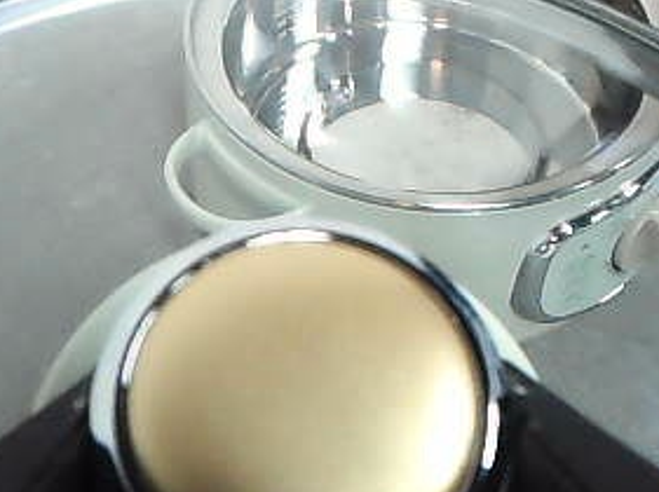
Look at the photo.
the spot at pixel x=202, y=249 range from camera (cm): 11.5
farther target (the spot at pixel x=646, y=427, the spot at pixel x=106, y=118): spot at pixel x=106, y=118
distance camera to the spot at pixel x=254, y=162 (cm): 45.2
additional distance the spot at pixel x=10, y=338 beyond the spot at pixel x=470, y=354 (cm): 43.2
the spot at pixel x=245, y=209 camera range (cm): 46.1
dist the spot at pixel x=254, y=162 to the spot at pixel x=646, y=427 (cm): 22.1
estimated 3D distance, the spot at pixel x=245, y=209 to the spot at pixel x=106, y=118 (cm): 19.8
